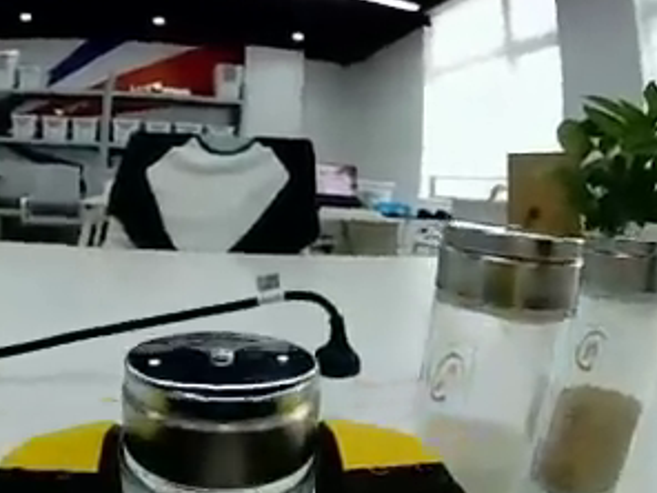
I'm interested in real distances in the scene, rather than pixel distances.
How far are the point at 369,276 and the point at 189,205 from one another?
442mm

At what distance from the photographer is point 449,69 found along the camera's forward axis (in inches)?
149.91

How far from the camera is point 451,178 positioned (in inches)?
150.80

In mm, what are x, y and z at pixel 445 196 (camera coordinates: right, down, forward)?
(1013, -412, 3927)

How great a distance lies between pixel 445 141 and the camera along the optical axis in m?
3.902

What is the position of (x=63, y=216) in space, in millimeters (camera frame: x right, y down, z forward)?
(-2339, -252, 3661)

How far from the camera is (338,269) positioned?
825 millimetres

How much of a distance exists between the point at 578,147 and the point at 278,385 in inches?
34.29

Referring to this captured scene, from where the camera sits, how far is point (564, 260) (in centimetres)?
13.9

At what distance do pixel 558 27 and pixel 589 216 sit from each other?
98.88 inches

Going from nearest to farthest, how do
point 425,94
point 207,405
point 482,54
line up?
point 207,405 → point 482,54 → point 425,94

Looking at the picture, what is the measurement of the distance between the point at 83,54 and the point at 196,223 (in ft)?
14.703

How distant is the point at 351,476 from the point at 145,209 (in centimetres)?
98.3

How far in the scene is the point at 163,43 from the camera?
4.553 metres

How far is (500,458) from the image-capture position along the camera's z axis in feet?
0.476

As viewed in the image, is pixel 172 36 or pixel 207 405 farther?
pixel 172 36

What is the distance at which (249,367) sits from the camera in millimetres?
97

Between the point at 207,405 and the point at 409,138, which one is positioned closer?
the point at 207,405

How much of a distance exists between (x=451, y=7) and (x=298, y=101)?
2090mm

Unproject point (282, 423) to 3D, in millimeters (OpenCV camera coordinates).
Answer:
(-8, 35, 88)

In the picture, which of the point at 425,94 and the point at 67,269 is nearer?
the point at 67,269

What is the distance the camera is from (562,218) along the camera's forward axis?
846mm

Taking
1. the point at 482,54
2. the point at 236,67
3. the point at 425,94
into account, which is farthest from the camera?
the point at 236,67
